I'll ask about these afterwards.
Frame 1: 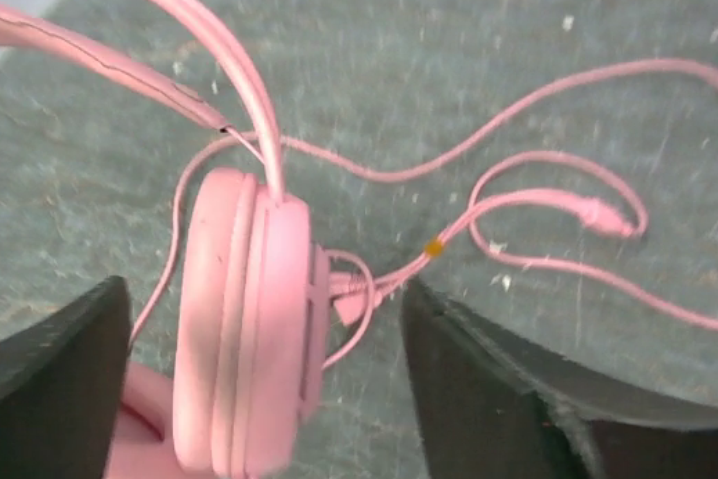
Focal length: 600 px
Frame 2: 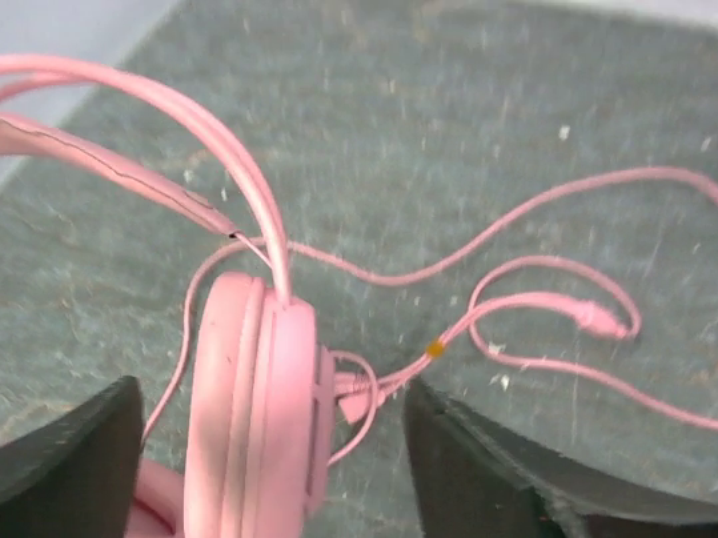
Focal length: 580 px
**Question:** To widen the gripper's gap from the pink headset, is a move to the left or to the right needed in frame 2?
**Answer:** Right.

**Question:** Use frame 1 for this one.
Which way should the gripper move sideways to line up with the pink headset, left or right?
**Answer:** Left.

